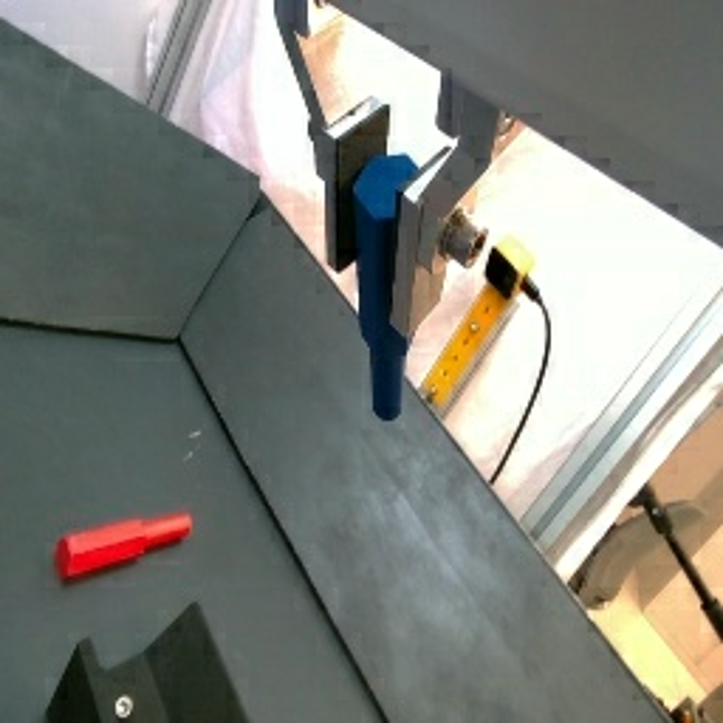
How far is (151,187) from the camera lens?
51.5 cm

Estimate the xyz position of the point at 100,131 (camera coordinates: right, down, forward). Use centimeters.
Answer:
(-26.8, -18.6, 46.4)

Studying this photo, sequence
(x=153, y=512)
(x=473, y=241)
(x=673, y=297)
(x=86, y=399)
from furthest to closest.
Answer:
1. (x=673, y=297)
2. (x=86, y=399)
3. (x=153, y=512)
4. (x=473, y=241)

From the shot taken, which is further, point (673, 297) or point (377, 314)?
point (673, 297)

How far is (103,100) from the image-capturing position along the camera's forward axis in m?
0.464

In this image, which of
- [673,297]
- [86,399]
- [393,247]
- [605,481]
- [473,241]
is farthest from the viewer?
[673,297]

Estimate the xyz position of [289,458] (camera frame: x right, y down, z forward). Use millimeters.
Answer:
(-71, 79, 496)

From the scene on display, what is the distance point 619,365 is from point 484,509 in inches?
9.32

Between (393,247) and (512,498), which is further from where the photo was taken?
(512,498)

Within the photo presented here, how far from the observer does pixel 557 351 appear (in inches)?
22.89

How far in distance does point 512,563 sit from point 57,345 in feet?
1.592

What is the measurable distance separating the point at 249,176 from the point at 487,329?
1.225 ft

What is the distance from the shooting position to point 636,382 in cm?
51.3

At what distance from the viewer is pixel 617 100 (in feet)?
0.192

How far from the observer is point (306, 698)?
0.363 metres

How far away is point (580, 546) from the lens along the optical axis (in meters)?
0.496

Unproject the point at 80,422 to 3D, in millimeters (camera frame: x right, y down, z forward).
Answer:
(-244, 39, 393)

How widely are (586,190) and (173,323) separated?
57.4 cm

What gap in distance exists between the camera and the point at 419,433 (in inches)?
20.06

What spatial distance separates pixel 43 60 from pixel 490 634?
59.5 centimetres

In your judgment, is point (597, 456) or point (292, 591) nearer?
point (292, 591)

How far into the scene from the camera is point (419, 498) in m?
0.478

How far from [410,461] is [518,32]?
449mm
